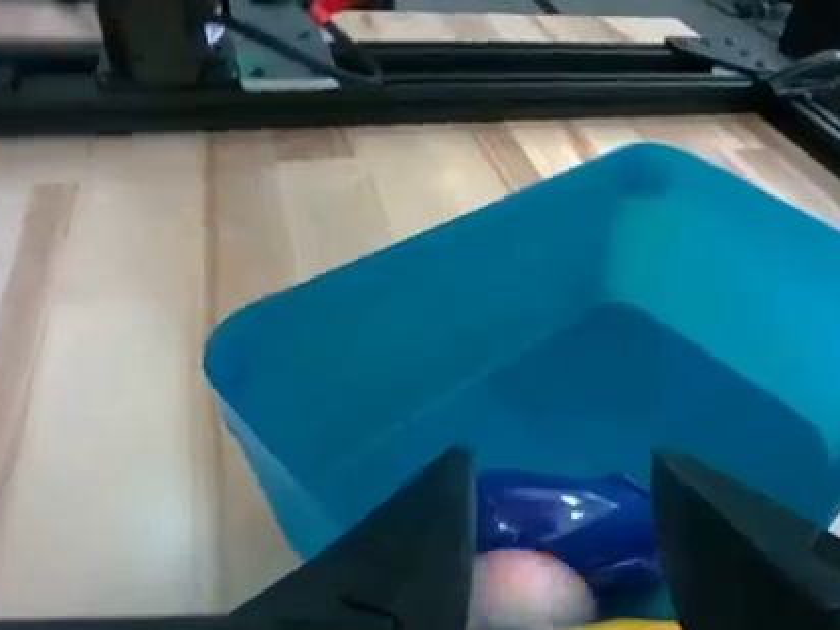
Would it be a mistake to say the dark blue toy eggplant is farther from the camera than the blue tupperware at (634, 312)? yes
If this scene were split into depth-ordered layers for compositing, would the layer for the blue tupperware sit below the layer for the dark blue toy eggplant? yes
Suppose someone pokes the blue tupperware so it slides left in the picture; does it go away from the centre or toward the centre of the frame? toward the centre
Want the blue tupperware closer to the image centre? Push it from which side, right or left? right
